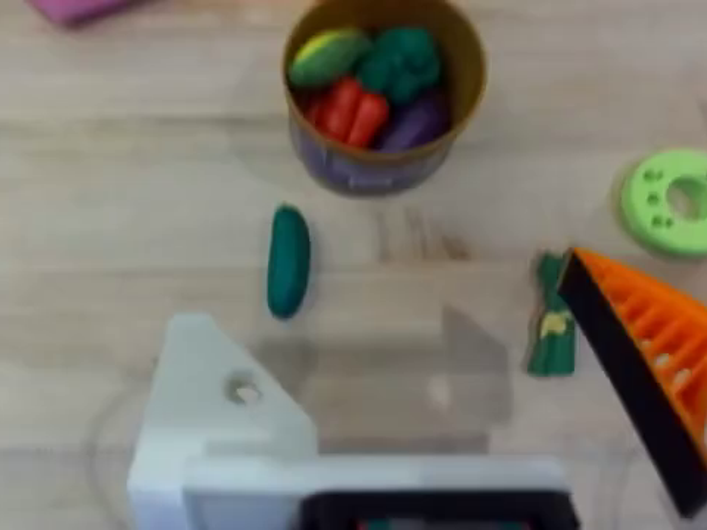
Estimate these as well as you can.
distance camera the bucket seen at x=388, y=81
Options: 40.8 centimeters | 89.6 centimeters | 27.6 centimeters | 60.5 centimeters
40.8 centimeters
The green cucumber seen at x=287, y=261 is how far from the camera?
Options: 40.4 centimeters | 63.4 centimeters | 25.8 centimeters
40.4 centimeters
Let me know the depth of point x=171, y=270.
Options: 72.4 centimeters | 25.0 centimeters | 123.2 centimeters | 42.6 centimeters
42.6 centimeters
